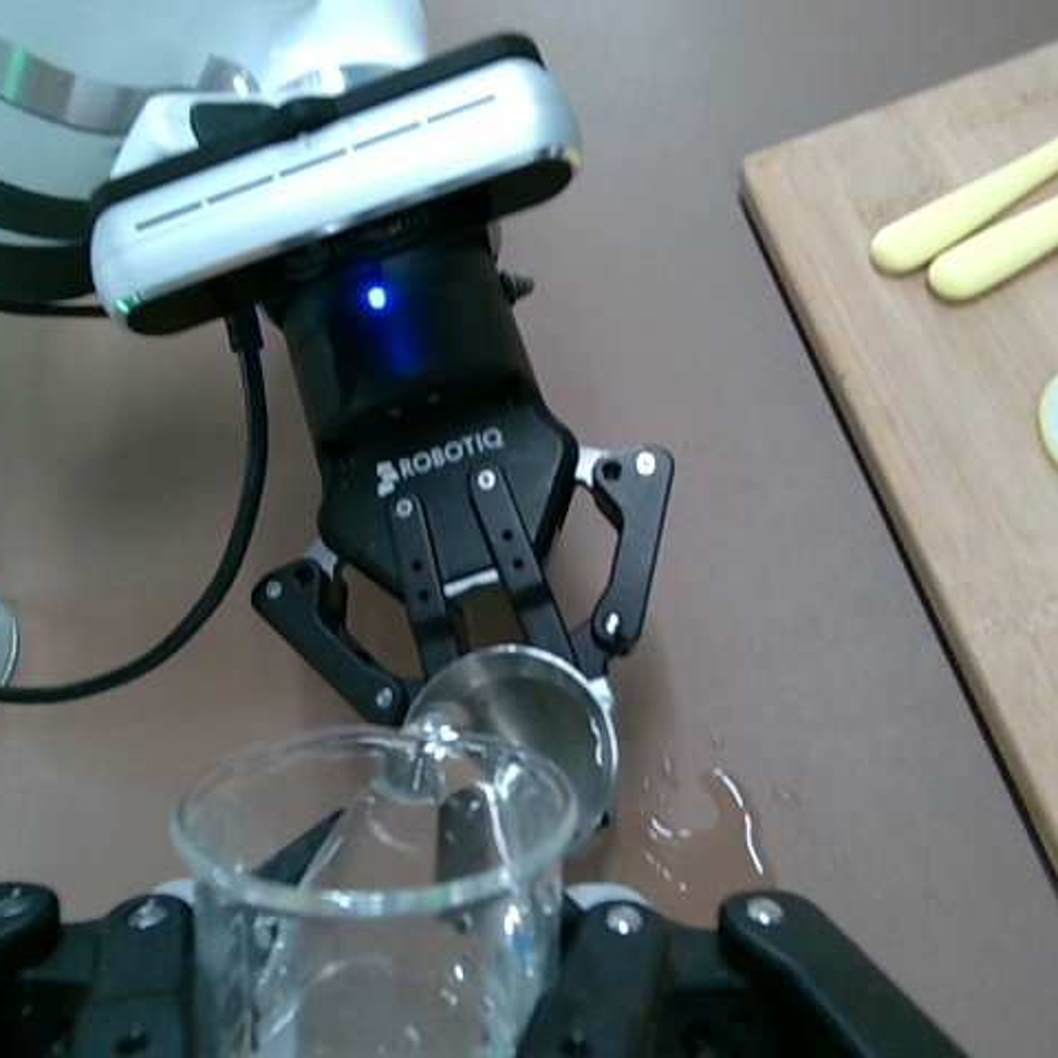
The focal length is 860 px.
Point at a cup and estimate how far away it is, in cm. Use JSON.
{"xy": [378, 869], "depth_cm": 15.1}
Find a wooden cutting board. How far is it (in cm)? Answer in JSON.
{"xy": [1043, 574], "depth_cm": 28.5}
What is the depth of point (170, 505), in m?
0.44
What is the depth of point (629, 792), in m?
0.32
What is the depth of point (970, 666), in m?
0.28
